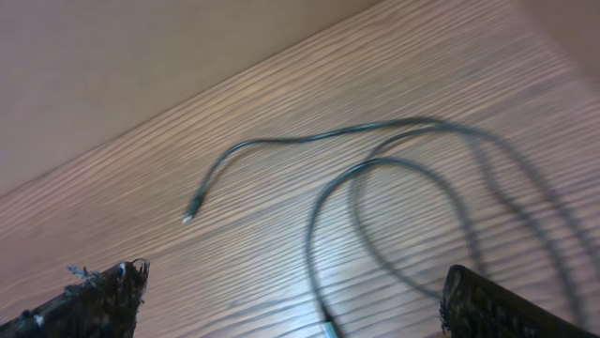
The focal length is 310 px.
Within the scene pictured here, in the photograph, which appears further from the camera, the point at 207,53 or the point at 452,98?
the point at 207,53

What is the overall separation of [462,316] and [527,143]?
243 mm

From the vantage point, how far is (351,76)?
1.087ft

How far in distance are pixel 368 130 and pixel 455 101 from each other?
8.5 cm

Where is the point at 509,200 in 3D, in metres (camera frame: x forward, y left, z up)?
(0.256, -0.180, -0.028)

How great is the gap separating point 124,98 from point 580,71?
456 mm

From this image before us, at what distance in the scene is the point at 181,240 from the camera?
33.4 centimetres

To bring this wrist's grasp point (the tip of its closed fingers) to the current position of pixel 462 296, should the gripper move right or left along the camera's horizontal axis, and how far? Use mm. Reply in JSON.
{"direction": "right", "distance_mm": 47}

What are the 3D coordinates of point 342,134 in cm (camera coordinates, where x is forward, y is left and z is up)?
(31.5, -4.7, 3.4)

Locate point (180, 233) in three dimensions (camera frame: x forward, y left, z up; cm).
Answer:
(33.7, 13.0, -7.3)

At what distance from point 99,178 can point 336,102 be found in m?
0.32

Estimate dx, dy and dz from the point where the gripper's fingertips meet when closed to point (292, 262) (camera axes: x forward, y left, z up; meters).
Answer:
(0.198, 0.005, -0.057)

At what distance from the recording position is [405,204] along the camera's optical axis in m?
0.28

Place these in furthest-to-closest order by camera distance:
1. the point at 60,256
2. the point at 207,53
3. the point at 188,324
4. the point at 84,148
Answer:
the point at 84,148 > the point at 60,256 > the point at 207,53 > the point at 188,324

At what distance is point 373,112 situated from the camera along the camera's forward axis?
31.2cm

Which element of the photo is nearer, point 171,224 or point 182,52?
point 182,52

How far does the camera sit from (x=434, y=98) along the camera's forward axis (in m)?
0.30

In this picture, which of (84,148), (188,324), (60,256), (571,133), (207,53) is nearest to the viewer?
(571,133)

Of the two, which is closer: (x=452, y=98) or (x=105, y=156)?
(x=452, y=98)

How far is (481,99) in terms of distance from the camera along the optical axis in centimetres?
28.5

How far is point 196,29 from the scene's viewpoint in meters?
0.30

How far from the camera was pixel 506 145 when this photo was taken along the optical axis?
0.27 meters

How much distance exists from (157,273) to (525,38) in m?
0.44

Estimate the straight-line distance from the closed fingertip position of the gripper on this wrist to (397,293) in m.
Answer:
0.20

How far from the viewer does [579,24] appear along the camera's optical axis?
248mm

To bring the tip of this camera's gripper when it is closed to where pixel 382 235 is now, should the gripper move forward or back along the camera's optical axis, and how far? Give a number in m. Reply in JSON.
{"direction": "forward", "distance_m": 0.182}

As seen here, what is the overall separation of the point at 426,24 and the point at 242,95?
0.714ft
